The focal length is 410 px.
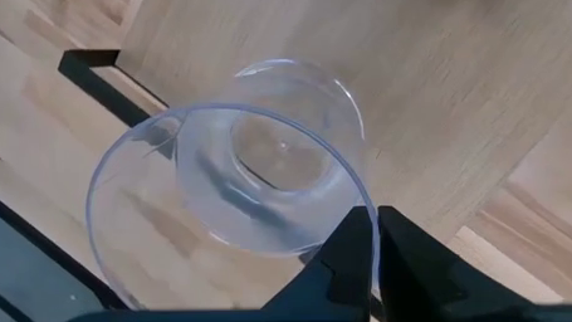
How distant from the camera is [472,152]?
0.175m

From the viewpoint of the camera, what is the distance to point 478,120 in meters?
0.171

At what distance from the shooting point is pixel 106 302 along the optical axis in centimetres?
50.0

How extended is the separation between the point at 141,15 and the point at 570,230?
339 mm

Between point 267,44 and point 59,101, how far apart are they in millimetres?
342

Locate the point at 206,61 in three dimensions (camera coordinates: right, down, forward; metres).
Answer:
(-0.039, -0.051, 0.212)

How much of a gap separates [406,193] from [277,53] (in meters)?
0.091

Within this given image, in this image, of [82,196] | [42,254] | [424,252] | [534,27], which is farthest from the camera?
[42,254]

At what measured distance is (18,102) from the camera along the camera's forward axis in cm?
47.6

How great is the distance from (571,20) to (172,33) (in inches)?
7.21

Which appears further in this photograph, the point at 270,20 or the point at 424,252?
the point at 270,20

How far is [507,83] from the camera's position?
16.3 centimetres

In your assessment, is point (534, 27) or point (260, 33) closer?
point (534, 27)

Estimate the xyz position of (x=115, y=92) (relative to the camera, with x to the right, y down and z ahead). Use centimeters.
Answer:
(-7.9, -3.2, 20.1)

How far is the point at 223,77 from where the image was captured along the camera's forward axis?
0.210 m

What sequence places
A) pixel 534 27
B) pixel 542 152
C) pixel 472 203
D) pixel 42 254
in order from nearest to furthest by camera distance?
1. pixel 534 27
2. pixel 472 203
3. pixel 542 152
4. pixel 42 254

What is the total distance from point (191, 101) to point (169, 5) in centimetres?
4.8

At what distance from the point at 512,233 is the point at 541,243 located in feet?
0.079

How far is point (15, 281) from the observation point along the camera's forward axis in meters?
1.986

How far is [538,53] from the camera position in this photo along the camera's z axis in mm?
155

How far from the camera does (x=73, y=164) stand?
471 millimetres

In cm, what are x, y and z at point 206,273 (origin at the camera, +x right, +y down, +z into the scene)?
(-7.9, 11.5, 43.2)

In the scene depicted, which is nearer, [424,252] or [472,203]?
[424,252]
